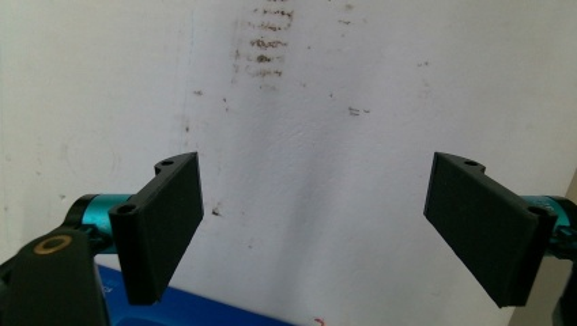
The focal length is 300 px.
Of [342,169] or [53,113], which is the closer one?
[342,169]

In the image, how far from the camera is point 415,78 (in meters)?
0.214

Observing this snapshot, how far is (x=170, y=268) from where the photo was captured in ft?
0.266

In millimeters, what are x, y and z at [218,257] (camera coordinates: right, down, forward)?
(-63, 85, 266)

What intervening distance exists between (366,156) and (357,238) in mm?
68

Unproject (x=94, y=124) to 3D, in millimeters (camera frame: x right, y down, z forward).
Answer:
(-172, -35, 260)

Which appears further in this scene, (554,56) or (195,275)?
(195,275)

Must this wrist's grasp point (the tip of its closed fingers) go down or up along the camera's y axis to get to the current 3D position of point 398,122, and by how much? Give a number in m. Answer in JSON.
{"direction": "up", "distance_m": 0.038}

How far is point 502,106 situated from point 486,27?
0.056m

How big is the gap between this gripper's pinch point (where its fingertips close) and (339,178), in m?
0.126

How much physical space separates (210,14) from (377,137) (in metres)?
0.161

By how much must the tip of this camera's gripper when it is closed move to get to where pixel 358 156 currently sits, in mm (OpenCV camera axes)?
(45, -12, 117)

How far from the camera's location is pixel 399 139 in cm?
22.3

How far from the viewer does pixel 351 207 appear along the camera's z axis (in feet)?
0.784

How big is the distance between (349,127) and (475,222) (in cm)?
15.2

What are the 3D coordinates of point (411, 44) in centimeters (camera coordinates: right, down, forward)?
(8.8, -8.5, 21.0)

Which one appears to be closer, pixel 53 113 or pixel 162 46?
pixel 162 46

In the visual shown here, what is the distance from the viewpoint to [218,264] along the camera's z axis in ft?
0.877

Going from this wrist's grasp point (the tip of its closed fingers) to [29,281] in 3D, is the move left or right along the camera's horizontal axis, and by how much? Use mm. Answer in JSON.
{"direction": "left", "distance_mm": 57}

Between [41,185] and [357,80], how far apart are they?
0.307 meters

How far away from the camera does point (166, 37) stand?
9.30 inches

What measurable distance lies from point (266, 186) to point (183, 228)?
157 mm

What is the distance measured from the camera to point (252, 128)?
0.239m

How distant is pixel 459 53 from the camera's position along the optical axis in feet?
0.679

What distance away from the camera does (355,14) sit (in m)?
0.212
